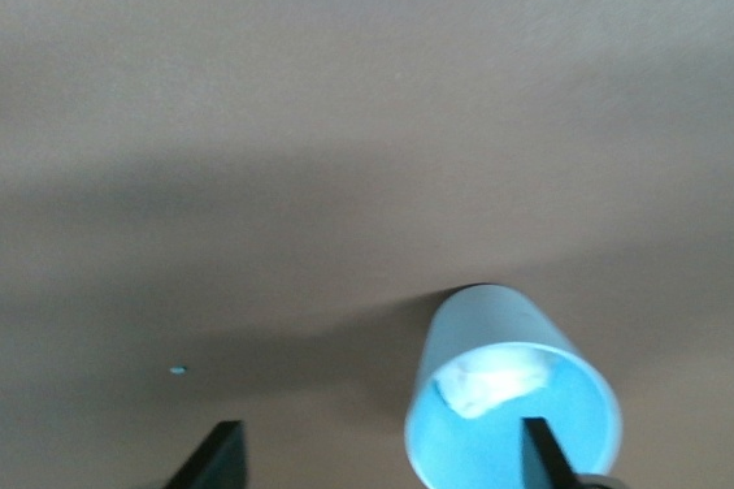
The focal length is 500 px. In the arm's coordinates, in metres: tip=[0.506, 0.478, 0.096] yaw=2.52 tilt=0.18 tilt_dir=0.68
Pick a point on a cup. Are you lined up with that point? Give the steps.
Cup: pixel (498, 366)
Where the gripper would land: (404, 309)
Error right in the picture ≈ 0.045 m
Error up in the picture ≈ -0.012 m
Picture right, in the arm's axes = (cos(yaw), sin(yaw)) = (cos(2.52), sin(2.52)) = (-0.813, 0.582)
Picture up, in the arm's axes = (-sin(yaw), cos(yaw)) = (-0.582, -0.813)
Move = error right × picture right + error up × picture up = 0.045 × (-0.813, 0.582) + (-0.012) × (-0.582, -0.813) = (-0.030, 0.036) m
New position = tip + move = (0.506, 0.478) + (-0.030, 0.036) = (0.476, 0.514) m
Length of the move = √((-0.030)² + 0.036²) = 0.047 m
Lined up (within 0.02 m)? 0.047 ≥ 0.02, so no
